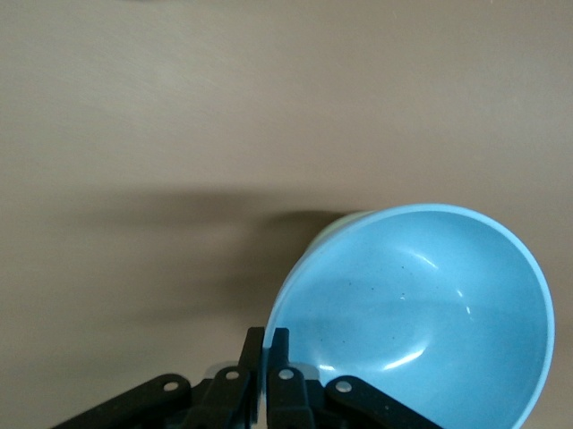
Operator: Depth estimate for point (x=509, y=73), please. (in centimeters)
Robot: About 33.0 centimeters.
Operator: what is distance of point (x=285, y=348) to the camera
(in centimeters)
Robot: About 14.1 centimeters.
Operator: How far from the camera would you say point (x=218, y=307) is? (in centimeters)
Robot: About 30.5 centimeters.
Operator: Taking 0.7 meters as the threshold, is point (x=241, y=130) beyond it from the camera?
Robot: No.
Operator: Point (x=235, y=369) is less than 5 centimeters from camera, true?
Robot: No.
